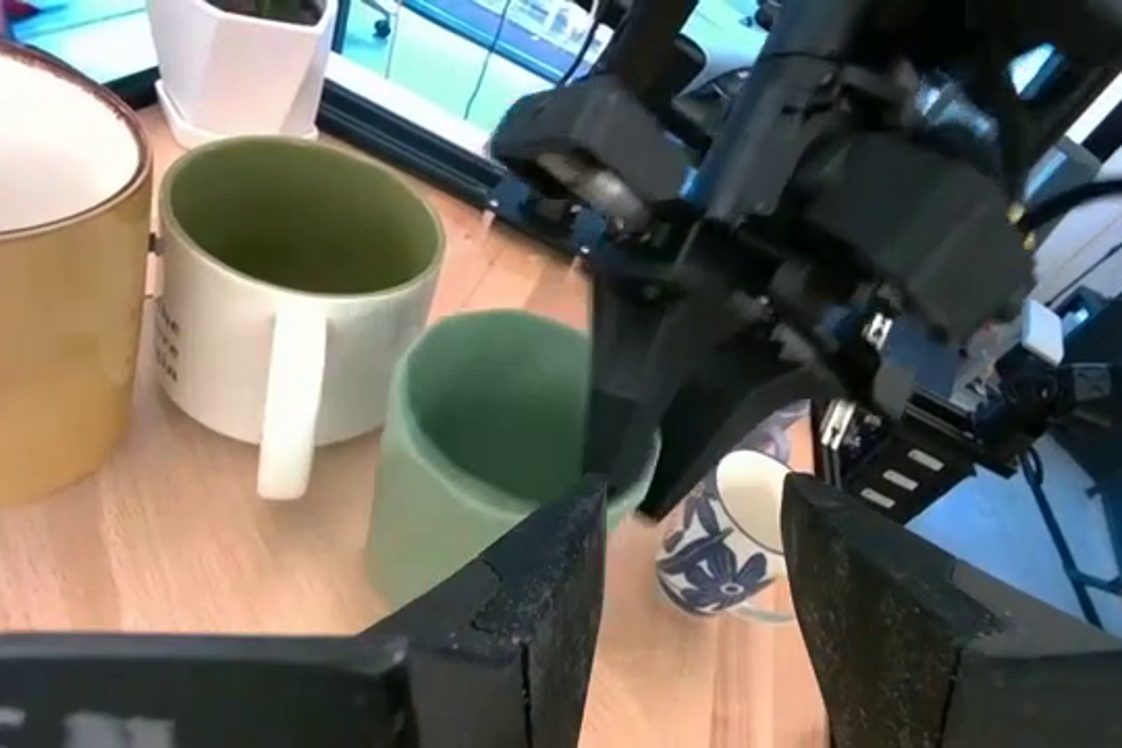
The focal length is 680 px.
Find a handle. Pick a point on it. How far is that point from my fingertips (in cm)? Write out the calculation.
Where the fingertips would meet: pixel (691, 498), depth ≈ 11.0 cm
Handle: pixel (298, 362), depth ≈ 21.7 cm
Forward = object depth − fingertip depth = 21.7 − 11.0 = 10.7 cm
Right of the fingertips ≈ -11.7 cm
Down from the fingertips ≈ -2.5 cm
Distance = √(forward² + right² + down²) = √(10.7² + (-11.7)² + (-2.5)²) = 16.1 cm
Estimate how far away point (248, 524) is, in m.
0.261
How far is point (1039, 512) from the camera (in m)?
2.625
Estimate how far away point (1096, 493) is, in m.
2.851
